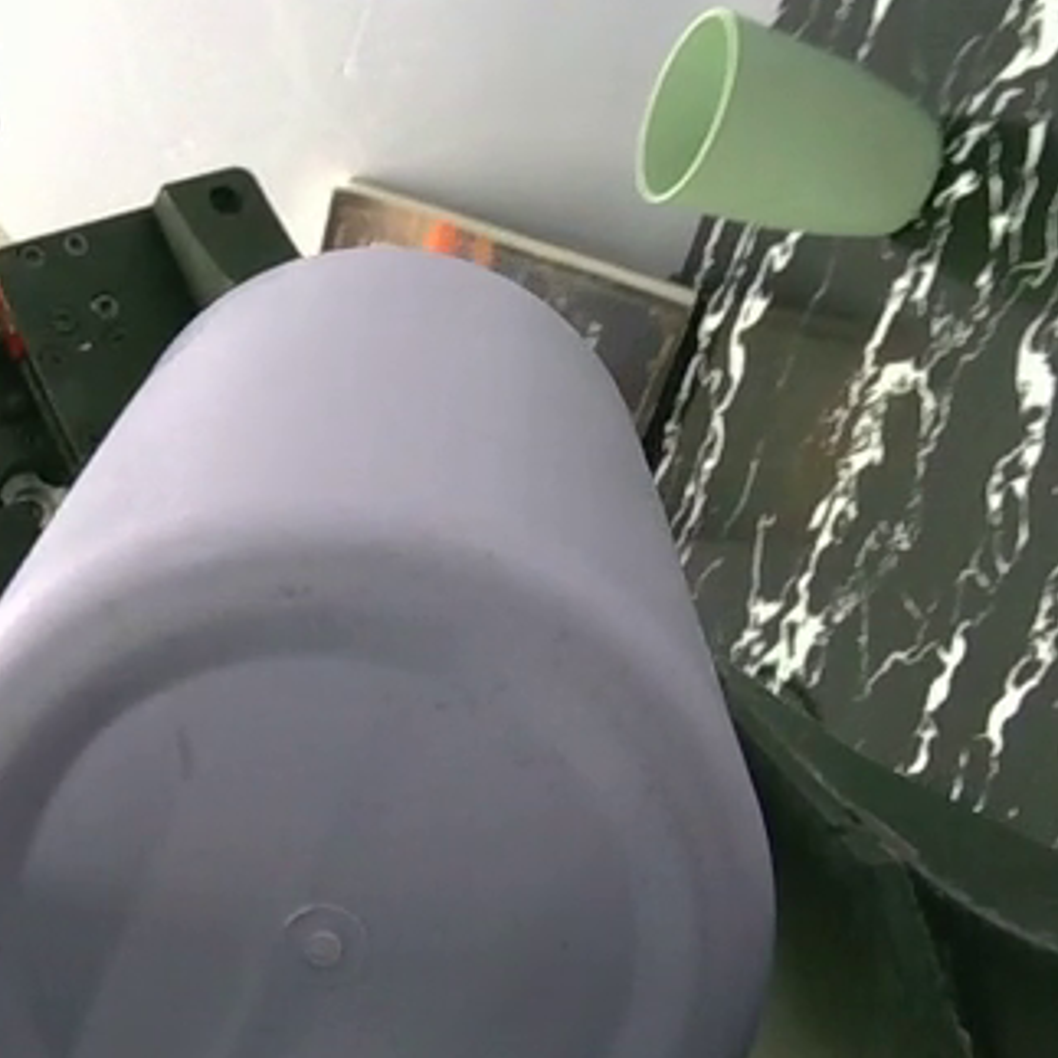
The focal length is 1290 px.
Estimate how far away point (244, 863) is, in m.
0.079
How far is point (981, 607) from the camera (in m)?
0.445
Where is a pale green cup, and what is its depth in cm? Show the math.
Location: (768, 132)
Edges: (652, 98), (937, 159)
Apparent size = √((937 - 652)² + (159 - 98)²) = 291 px
Physical size ≈ 11.9 cm
Depth = focal length · physical size / apparent size = 1290 · 11.9 / 291 = 52.8 cm
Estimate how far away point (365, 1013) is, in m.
0.082
